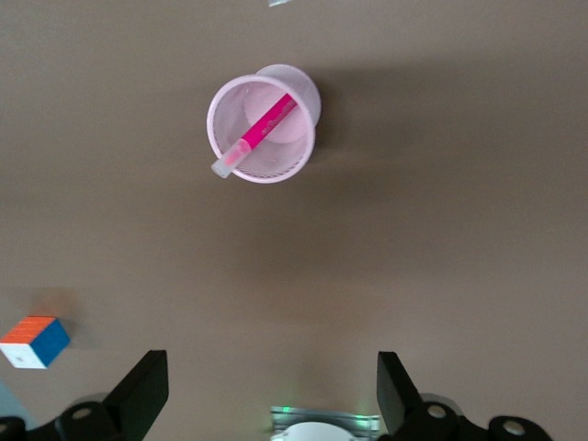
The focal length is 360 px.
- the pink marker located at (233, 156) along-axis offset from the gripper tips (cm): 15
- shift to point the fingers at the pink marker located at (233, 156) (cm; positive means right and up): -4, 11
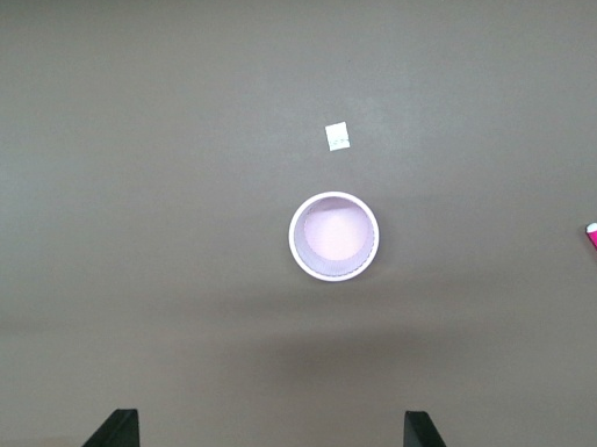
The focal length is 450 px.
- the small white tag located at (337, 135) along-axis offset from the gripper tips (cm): 37
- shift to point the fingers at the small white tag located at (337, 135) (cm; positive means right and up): 5, 16
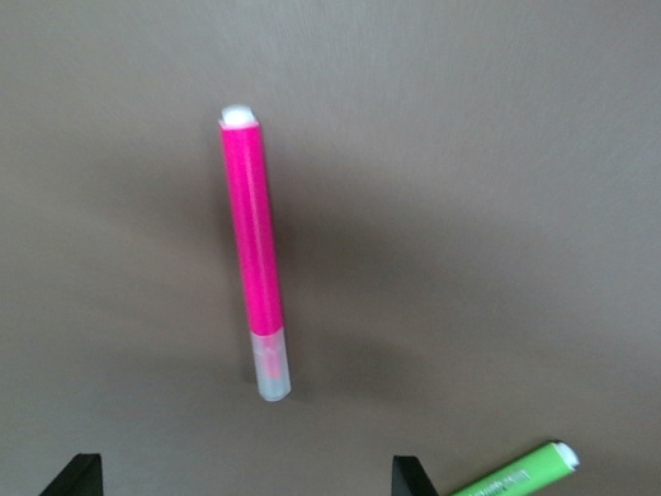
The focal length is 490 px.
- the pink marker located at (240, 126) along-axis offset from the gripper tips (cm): 4
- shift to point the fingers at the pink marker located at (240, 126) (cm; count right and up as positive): 0, 12
